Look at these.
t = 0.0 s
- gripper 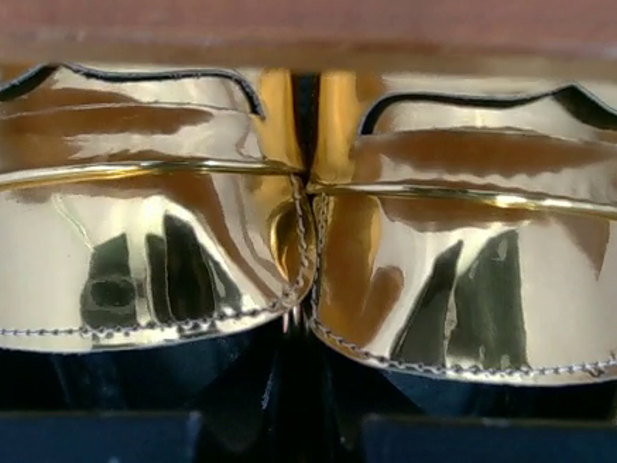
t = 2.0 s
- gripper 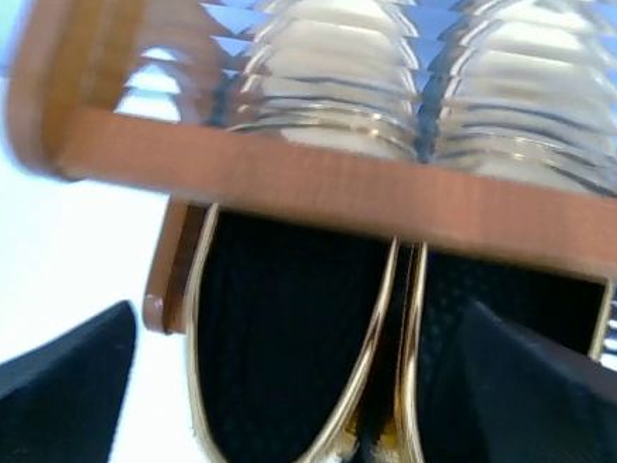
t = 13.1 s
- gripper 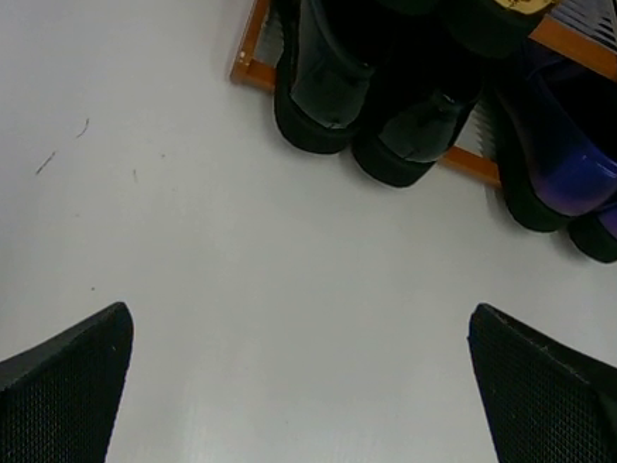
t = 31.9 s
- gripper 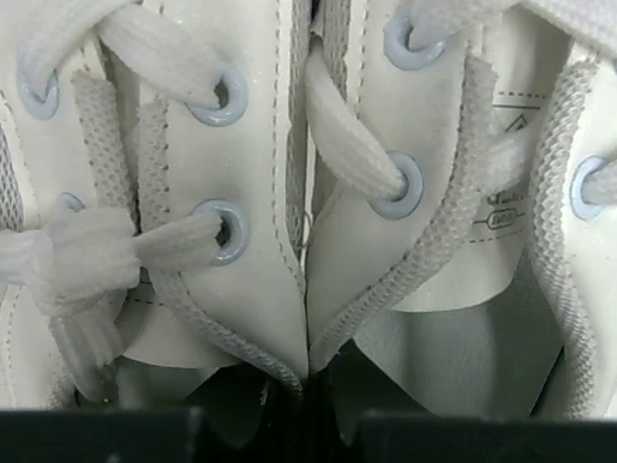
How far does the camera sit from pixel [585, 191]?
Estimated at 83 mm.

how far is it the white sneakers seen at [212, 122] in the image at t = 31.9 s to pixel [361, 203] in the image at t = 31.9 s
Around 26 mm, point to point.

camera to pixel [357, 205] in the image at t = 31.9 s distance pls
That's 89 mm.

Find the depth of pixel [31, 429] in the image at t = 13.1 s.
94 mm or so.

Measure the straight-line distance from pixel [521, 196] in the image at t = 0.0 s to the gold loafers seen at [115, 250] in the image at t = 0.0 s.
Best guess: 66 mm.

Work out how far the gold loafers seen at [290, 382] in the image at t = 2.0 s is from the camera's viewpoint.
It's about 185 mm away.

